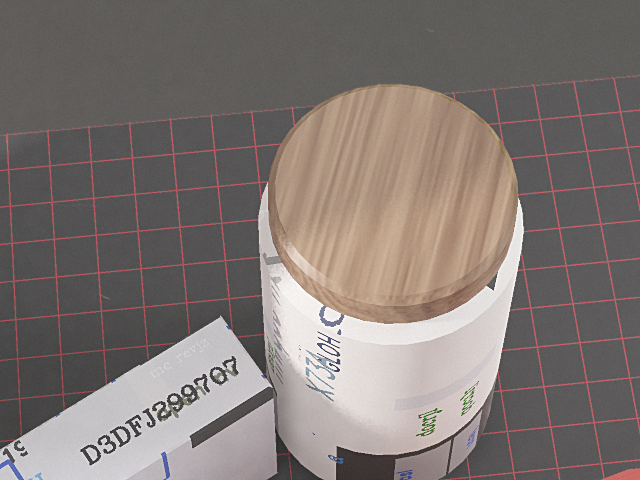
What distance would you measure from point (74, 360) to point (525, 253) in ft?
0.501

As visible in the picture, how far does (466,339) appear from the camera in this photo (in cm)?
56.2

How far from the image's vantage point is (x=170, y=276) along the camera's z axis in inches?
27.32

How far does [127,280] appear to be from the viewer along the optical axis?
2.275ft

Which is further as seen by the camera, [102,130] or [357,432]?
[102,130]

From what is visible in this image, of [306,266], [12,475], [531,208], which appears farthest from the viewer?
[531,208]

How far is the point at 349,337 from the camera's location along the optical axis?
21.69 inches

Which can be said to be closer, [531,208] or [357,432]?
[357,432]

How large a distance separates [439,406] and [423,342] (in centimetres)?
5.1

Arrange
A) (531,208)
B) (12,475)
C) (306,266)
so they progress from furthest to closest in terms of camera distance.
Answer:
(531,208) > (12,475) > (306,266)

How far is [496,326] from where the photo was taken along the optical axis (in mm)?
577

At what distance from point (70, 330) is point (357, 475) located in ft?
0.365

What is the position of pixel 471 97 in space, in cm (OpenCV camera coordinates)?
(5.2, -4.9, 72.5)

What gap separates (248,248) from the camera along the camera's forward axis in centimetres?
69.9

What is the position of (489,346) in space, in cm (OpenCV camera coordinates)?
(4.7, 3.0, 58.6)

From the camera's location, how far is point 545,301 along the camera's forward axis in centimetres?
69.0

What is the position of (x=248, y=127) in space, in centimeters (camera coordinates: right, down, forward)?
(-2.4, -3.9, 71.9)

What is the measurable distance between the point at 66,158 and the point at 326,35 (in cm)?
80.6

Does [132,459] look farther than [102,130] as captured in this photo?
No

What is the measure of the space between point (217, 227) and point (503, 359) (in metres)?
0.105

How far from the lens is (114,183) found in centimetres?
71.0

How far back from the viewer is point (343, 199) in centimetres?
54.7
